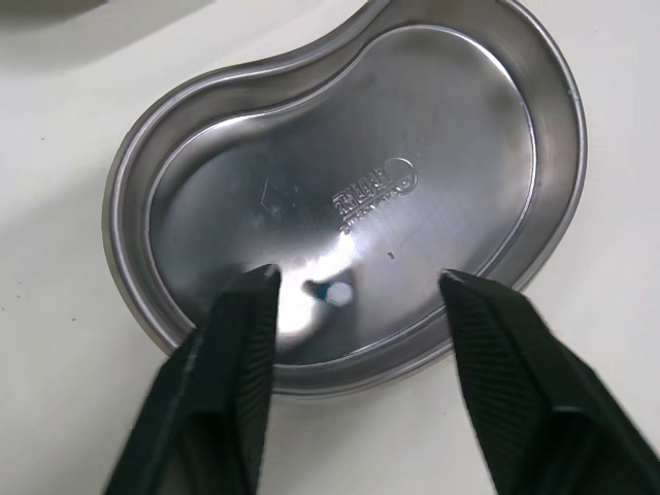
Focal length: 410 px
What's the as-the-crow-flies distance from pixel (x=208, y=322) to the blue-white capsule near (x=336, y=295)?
The distance is about 0.07 meters.

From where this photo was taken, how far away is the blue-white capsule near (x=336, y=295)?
It's roughly 0.14 meters from the lens.

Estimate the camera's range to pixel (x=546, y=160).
The camera is 0.17 meters from pixel (x=546, y=160).

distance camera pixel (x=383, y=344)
About 0.14 meters.

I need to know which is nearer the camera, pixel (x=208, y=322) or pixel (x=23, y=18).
Pretty sure it's pixel (x=208, y=322).

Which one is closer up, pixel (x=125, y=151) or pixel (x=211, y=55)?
Pixel (x=125, y=151) is nearer the lens.

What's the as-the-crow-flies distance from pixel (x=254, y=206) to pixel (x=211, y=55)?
It comes to 0.06 meters.

